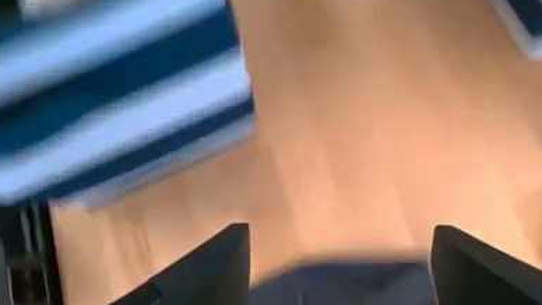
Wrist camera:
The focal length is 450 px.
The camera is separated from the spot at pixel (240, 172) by 45.6 centimeters.
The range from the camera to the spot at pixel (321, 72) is 47.4 centimeters.
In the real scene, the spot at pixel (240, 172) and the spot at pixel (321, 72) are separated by 13.4 centimeters, point to point.
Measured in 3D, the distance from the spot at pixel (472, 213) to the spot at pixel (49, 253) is 41.9 centimeters.
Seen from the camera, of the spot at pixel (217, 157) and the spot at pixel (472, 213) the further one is the spot at pixel (217, 157).
